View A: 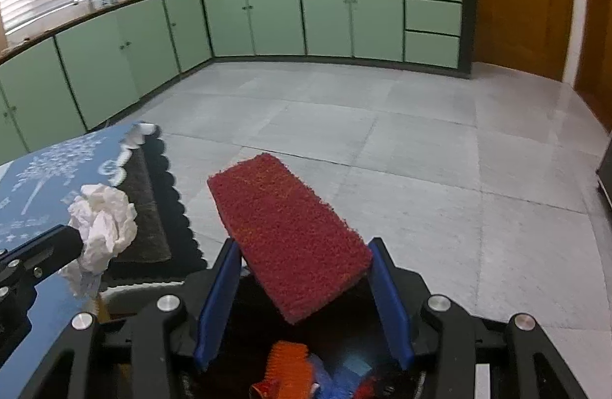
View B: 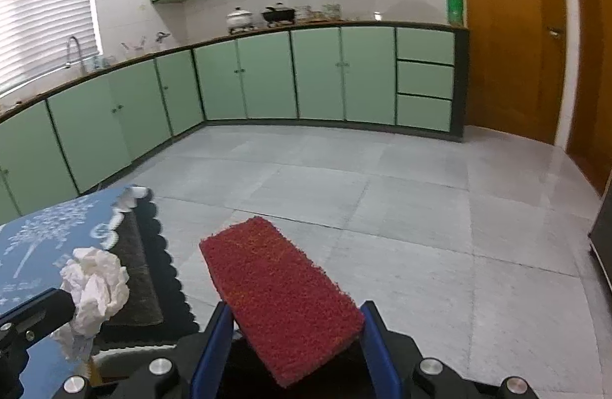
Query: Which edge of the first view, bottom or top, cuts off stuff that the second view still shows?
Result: top
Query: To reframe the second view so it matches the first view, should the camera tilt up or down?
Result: down
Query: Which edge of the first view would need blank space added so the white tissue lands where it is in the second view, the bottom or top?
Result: top
